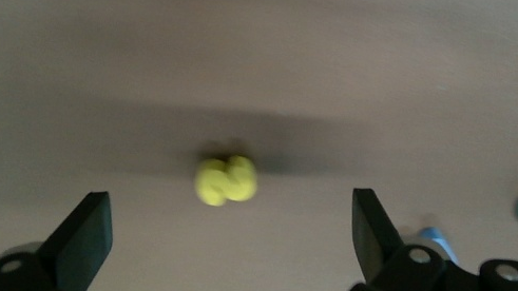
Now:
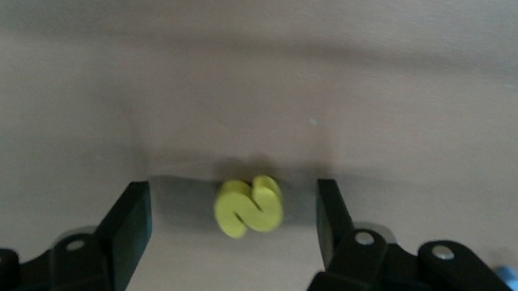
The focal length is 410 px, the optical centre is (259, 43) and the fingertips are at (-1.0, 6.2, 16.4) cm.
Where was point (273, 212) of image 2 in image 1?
[249, 185]
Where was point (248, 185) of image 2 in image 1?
[224, 162]
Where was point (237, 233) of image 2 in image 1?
[215, 202]
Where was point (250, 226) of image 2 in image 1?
[227, 196]
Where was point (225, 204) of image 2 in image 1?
[203, 179]
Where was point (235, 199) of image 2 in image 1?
[213, 175]
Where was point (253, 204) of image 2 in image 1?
[230, 179]
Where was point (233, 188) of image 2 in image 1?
[210, 165]
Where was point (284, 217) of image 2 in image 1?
[258, 188]
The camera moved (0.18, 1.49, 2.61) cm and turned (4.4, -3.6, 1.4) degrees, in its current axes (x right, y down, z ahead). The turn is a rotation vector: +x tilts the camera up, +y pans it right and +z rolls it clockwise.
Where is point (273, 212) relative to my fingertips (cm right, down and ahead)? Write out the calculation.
Same point in image 1: (249, 185)
Lens distortion: small
Corrected for the turn = (249, 185) rotated by (-4.4, 3.6, -1.4) degrees = (279, 221)
Disparity in y = 221 - 212 = 9 px, too small to triangulate
Depth by eye: about 14.9 cm
Right of the camera = (x - centre x) * depth / focal length = (273 - 259) * 14.9 / 410 = 0.5 cm
Down from the camera = (y - centre y) * depth / focal length = (212 - 43) * 14.9 / 410 = 6.1 cm
From the fingertips = (right, down, depth) - fingertips = (0.5, 6.1, 14.9) - (-1.0, 6.2, 16.4) = (1.5, -0.1, -1.5) cm
Between the fingers? yes
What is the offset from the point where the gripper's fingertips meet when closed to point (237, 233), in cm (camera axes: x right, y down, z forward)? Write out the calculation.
Same point in image 1: (215, 202)
Lens distortion: small
Corrected for the turn = (215, 202) rotated by (-4.4, 3.6, -1.4) degrees = (244, 239)
Disparity in x = 244 - 237 = 7 px, too small to triangulate
Depth by eye: about 15.2 cm
Right of the camera = (x - centre x) * depth / focal length = (237 - 259) * 15.2 / 410 = -0.8 cm
Down from the camera = (y - centre y) * depth / focal length = (233 - 43) * 15.2 / 410 = 7.0 cm
From the fingertips = (right, down, depth) - fingertips = (-0.8, 7.0, 15.2) - (-1.0, 6.2, 16.4) = (0.2, 0.8, -1.2) cm
Between the fingers? yes
